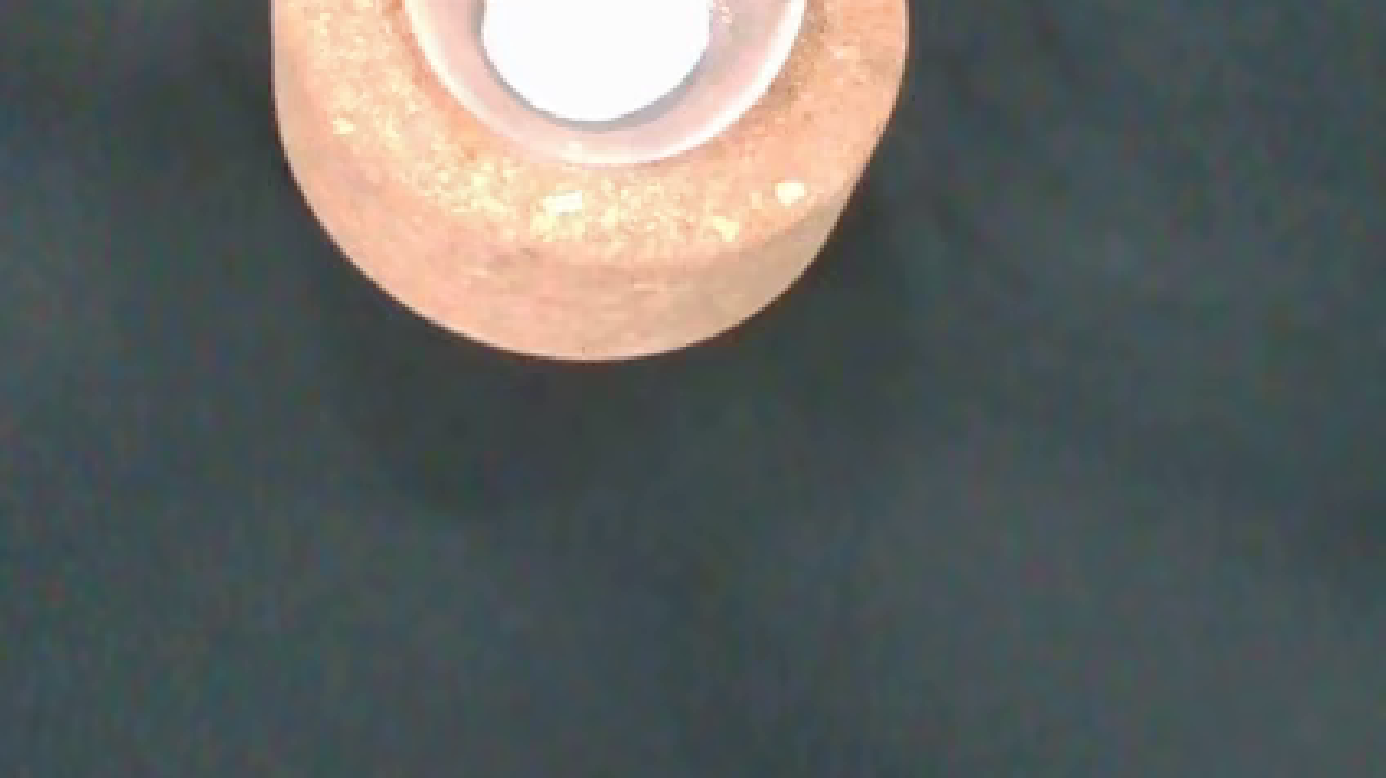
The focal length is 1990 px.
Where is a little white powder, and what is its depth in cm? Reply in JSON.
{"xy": [599, 37], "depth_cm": 23.7}
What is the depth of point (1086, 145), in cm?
29.0
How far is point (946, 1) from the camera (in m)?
0.295
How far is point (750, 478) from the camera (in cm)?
25.8
